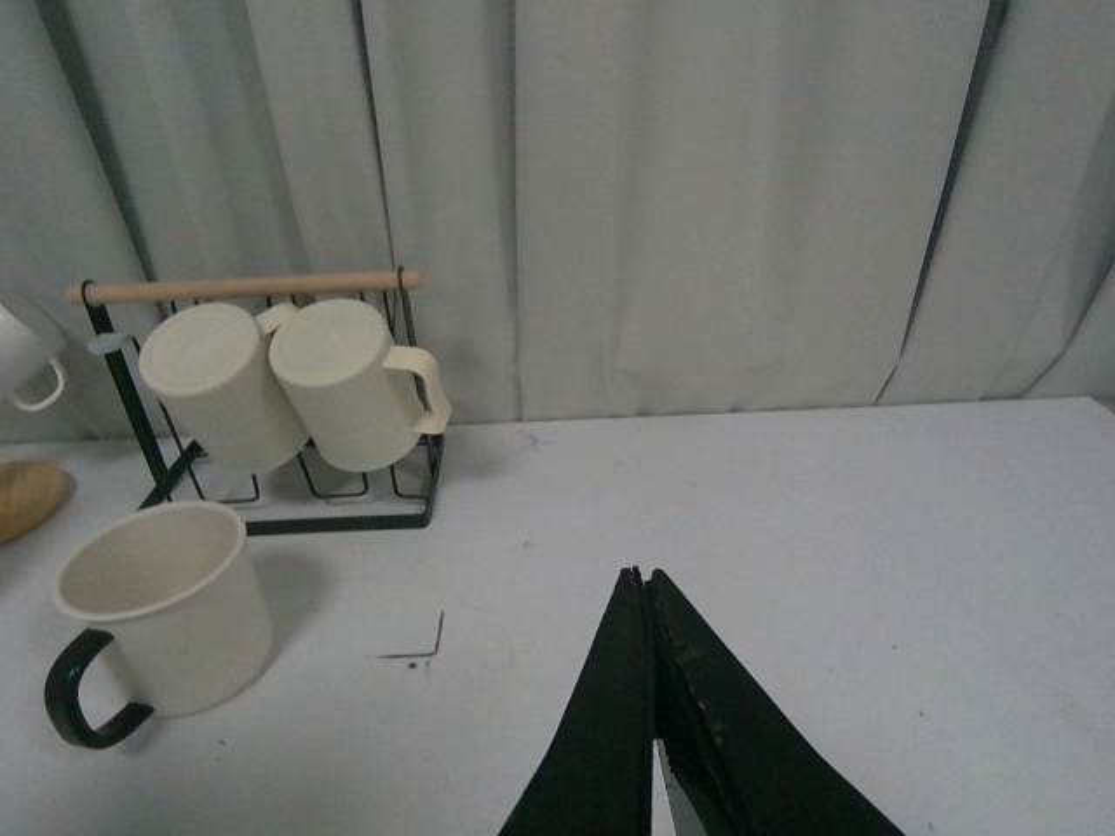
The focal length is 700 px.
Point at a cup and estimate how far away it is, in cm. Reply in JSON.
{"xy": [176, 601], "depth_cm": 33.5}
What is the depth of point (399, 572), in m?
0.482
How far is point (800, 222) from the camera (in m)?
0.537
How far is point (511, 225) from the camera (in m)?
0.531
